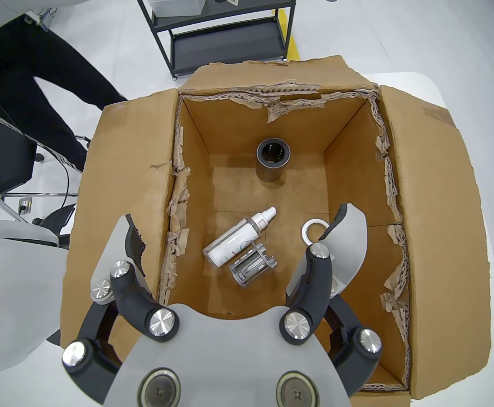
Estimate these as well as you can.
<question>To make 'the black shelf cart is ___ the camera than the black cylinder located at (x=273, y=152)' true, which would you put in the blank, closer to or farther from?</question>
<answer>Farther from.</answer>
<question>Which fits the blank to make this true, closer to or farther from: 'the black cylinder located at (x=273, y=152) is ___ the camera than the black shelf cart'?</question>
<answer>Closer to.</answer>
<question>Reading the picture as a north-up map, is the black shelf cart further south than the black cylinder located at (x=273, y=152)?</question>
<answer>No.</answer>
